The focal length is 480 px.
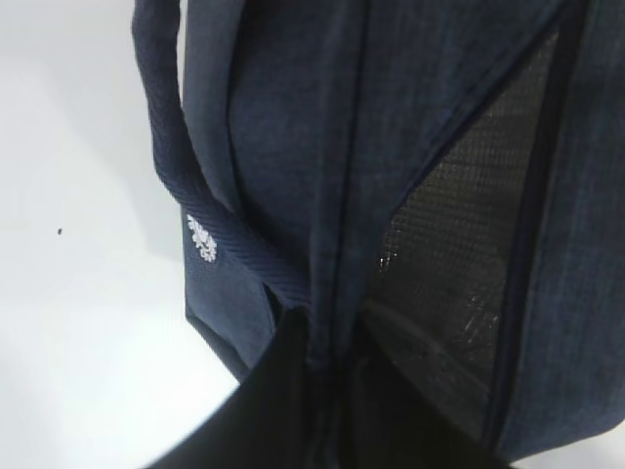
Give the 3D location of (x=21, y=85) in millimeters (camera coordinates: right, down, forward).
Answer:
(-187, -86, 312)

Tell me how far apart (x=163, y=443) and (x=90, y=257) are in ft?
0.45

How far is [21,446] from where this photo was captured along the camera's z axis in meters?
0.33

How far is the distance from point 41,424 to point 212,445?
0.33 metres

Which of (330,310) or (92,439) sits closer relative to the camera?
(330,310)

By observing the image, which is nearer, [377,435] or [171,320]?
[377,435]

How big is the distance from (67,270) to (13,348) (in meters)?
0.06

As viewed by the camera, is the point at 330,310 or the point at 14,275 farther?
the point at 14,275

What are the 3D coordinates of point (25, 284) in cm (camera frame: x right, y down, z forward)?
(-18.9, 4.4, 32.0)

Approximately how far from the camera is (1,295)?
31.9 centimetres

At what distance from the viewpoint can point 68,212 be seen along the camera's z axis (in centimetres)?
31.9

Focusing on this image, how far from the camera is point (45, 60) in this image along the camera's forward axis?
1.026 feet

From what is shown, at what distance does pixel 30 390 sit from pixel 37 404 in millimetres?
10

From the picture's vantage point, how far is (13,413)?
32.5 centimetres

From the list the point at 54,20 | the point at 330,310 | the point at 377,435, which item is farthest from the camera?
the point at 54,20

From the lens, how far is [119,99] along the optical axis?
31.8cm

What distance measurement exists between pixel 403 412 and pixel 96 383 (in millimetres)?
311

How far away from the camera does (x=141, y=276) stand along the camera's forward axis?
1.070ft

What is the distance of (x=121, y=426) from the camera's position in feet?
1.09

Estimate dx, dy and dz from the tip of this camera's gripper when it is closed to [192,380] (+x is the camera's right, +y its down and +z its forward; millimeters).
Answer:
(-85, 80, 213)

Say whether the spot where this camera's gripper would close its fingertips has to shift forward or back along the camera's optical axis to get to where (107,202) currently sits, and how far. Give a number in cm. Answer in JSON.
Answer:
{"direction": "forward", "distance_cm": 20.1}

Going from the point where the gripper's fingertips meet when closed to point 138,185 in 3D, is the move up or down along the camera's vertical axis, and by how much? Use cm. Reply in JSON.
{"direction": "up", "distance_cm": 5.4}

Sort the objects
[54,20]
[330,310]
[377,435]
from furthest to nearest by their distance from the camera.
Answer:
[54,20] → [330,310] → [377,435]

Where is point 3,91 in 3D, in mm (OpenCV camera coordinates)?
(-199, -82, 311)

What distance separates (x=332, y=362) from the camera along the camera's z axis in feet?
0.31

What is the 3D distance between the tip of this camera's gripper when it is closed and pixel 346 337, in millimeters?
23

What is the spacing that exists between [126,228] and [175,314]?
0.219ft
